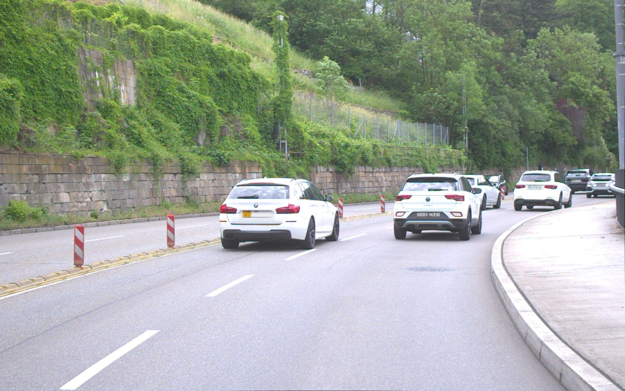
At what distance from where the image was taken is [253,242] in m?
22.3

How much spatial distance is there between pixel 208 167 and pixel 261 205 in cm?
2106

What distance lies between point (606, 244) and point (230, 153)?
86.2 ft

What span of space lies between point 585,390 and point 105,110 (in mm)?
31865

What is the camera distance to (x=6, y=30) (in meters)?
34.1

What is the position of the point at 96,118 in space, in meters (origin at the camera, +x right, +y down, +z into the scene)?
(-7.21, -2.45, 37.64)

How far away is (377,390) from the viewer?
26.4ft

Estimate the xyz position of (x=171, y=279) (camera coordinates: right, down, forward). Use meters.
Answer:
(-2.02, 1.27, 16.17)

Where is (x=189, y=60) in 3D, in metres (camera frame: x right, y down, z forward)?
(-4.99, -5.38, 46.14)

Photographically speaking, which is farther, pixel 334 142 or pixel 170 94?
pixel 334 142

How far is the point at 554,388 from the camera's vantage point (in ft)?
27.0

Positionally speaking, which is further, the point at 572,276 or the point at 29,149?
the point at 29,149

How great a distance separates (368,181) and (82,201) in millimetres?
27814

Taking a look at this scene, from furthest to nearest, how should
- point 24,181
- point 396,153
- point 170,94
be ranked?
point 396,153
point 170,94
point 24,181

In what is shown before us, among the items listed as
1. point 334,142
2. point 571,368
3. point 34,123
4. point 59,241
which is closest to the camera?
point 571,368

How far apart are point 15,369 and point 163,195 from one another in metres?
30.8

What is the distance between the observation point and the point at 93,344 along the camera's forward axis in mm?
9934

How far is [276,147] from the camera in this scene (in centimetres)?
5174

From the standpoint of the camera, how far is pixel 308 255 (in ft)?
68.9

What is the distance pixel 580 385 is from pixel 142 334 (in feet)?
15.0

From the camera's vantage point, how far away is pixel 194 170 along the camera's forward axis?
137 feet

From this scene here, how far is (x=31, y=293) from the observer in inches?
557

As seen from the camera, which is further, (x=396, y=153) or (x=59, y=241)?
(x=396, y=153)
